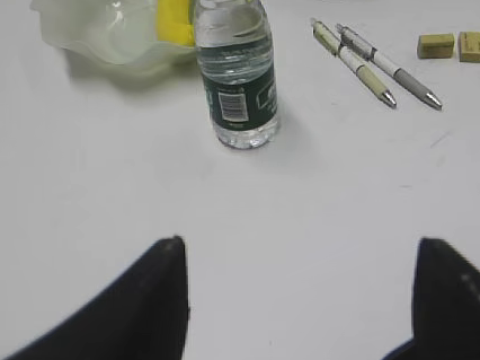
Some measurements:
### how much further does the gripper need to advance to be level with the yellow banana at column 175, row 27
42.1 centimeters

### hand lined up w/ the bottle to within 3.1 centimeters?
no

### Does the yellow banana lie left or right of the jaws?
left

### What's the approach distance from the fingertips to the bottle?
28.5 centimeters

